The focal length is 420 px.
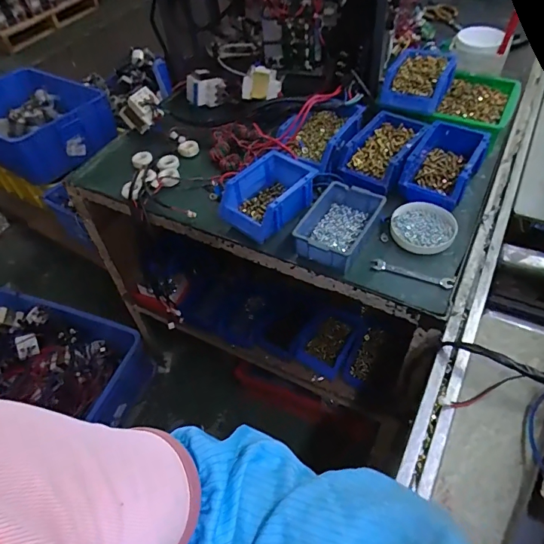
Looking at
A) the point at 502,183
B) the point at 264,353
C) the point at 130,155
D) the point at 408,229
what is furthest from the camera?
the point at 264,353

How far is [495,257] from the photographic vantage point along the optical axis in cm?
69.8

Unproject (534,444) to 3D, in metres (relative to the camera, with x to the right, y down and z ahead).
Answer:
(0.311, 0.205, 0.500)

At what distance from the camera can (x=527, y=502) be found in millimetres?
450

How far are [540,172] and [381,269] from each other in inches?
16.66

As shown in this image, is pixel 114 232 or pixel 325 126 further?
pixel 114 232

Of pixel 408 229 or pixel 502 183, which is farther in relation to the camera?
pixel 502 183

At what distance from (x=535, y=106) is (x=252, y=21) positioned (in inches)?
27.11

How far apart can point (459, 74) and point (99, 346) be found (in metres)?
1.267

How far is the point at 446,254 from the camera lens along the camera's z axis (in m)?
0.681

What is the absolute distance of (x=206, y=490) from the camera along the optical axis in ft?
0.899

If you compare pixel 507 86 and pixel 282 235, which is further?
pixel 507 86

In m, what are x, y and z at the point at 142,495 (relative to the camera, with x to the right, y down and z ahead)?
(-0.069, 0.119, 0.224)

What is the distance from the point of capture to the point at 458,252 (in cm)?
68.4

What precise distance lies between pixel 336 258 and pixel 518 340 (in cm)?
28.0

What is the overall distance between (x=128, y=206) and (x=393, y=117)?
0.549 meters

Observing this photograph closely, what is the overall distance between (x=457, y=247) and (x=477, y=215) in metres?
0.096

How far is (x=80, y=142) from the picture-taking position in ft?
5.697

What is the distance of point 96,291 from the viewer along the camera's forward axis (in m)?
1.719

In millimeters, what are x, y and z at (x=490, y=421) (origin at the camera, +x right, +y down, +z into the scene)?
(273, 187, 527)

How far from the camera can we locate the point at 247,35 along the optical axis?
3.612 ft

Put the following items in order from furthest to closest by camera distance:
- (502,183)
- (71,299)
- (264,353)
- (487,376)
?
(71,299), (264,353), (502,183), (487,376)

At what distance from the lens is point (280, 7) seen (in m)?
0.969
